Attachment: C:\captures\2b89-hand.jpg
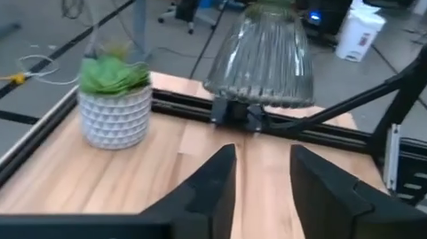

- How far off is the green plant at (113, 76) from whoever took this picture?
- The green plant at (113, 76) appears at a camera distance of 0.51 meters.
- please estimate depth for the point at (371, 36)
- Relative to the camera, the point at (371, 36) sits at a depth of 3.34 meters.
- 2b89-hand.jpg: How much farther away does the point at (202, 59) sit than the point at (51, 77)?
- The point at (202, 59) is more remote from the camera than the point at (51, 77) by 0.70 meters.
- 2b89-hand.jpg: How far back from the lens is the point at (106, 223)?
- The point at (106, 223) sits 0.04 meters from the camera.
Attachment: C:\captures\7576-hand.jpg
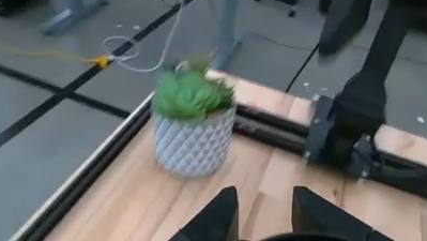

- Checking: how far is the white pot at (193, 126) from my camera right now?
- The camera sees the white pot at (193, 126) at a depth of 0.51 meters.
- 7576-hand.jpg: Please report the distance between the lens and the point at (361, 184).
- The range from the camera to the point at (361, 184) is 0.61 meters.
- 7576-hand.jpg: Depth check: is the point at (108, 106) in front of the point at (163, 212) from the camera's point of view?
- Nope
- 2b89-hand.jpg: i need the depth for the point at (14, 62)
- From where the picture was taken, the point at (14, 62) is about 2.29 meters away.
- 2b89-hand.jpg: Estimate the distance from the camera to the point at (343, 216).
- Along the camera's viewing axis, the point at (343, 216) is 0.06 meters out.
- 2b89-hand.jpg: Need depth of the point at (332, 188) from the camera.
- The distance between the lens and the point at (332, 188) is 0.07 meters.
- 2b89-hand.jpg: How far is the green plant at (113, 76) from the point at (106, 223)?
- The estimated distance from the point at (106, 223) to the green plant at (113, 76) is 0.51 meters.
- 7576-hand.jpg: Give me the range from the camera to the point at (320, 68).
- The point at (320, 68) sits 2.62 meters from the camera.
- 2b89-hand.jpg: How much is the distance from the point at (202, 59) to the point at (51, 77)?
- Measured point to point, the point at (202, 59) and the point at (51, 77) are 1.33 meters apart.
